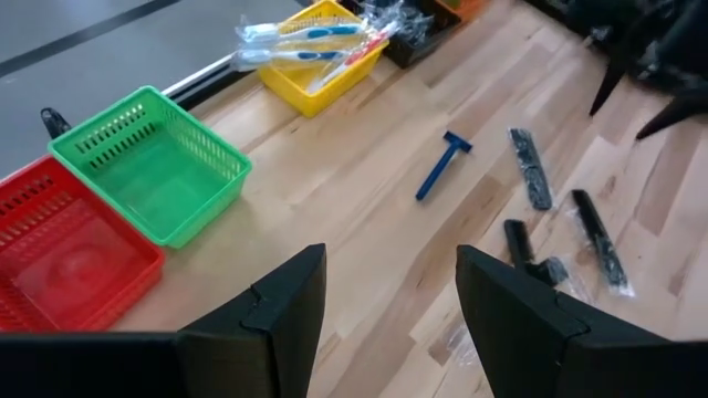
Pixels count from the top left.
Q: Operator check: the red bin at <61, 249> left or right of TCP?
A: left
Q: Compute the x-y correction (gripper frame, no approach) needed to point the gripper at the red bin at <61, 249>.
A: 0.293 metres left and 0.103 metres down
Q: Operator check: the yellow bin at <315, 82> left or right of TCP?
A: left
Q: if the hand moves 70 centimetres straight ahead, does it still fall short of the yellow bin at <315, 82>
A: no
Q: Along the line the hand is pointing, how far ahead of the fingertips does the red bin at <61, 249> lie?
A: roughly 0.206 metres
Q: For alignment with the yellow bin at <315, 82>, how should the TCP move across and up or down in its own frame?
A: 0.064 metres left and 0.043 metres up
